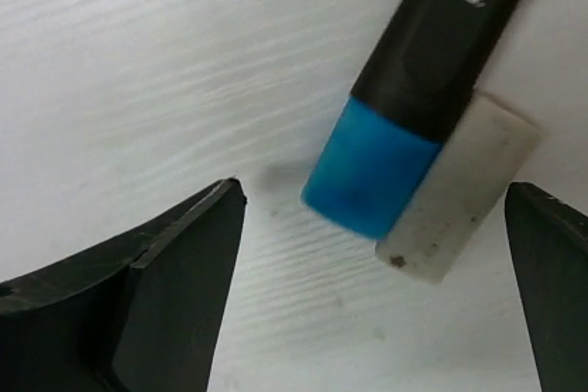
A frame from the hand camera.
Query: How much is the width of the white eraser? (in m) Reply in plain English.
Result: That'd be about 0.020 meters.
Query: Check the length of the white eraser. (in m) Reply in plain English.
Result: Looks like 0.055 meters.
Query: Distance of the white eraser from the lens? (in m) Reply in plain English.
Result: The depth is 0.148 meters.
